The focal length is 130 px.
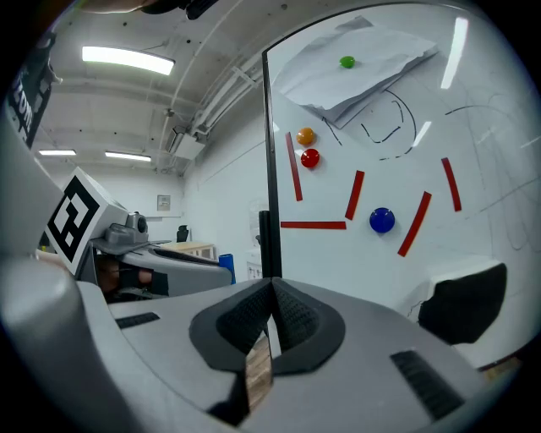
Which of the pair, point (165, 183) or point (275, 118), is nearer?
point (275, 118)

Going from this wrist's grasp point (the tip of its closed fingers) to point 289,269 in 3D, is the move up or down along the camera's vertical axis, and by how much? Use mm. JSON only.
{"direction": "down", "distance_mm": 39}

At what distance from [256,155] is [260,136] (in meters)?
0.269

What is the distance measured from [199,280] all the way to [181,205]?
17.544 ft

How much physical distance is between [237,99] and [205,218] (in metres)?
2.352

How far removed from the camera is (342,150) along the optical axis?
0.504 ft

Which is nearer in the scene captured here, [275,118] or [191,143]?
[275,118]

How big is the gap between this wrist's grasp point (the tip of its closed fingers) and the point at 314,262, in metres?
0.105

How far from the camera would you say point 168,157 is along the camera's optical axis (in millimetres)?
3054

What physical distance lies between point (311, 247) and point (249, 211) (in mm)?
1163

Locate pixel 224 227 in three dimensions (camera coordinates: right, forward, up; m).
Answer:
(-0.814, 2.107, -0.196)

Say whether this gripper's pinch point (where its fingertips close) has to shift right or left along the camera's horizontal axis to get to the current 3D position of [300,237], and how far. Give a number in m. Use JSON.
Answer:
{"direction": "right", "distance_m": 0.052}

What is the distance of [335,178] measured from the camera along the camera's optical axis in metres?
0.163

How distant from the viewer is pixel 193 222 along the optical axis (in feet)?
10.837

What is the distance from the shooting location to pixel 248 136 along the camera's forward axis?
5.709ft

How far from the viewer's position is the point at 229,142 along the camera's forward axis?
6.834ft

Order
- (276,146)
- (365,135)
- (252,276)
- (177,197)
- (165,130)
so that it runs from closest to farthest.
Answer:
(365,135) < (276,146) < (252,276) < (165,130) < (177,197)

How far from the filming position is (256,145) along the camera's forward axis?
5.288 ft

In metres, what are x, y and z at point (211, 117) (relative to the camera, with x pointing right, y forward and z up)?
(-0.981, 1.663, 1.609)

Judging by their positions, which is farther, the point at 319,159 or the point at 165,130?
the point at 165,130

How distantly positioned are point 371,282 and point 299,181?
0.179 meters

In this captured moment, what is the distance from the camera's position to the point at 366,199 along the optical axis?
13.8 centimetres

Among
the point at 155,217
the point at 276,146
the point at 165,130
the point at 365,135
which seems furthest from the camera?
the point at 155,217

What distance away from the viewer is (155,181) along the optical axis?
351.8 cm

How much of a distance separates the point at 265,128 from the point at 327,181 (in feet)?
0.597

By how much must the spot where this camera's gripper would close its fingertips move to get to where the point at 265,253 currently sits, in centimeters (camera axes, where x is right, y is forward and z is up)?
(-0.6, 12.6, -1.7)

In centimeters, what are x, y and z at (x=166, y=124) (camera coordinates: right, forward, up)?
(-207.9, 177.6, 180.4)
